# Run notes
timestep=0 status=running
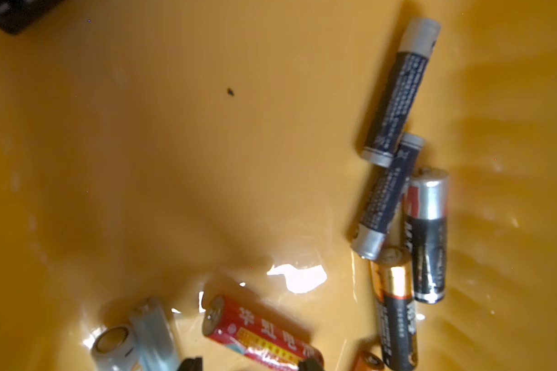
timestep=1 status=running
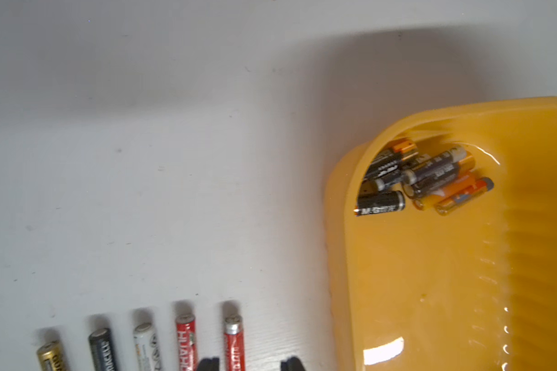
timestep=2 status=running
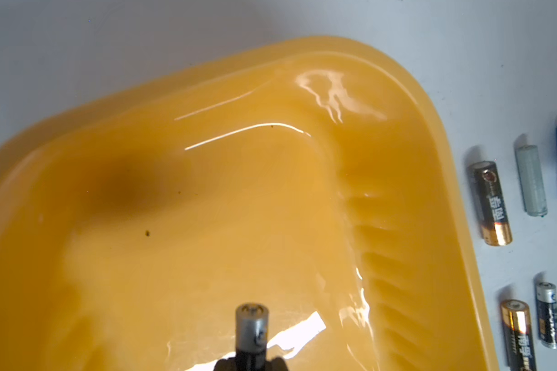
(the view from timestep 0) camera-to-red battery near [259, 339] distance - 104 millimeters
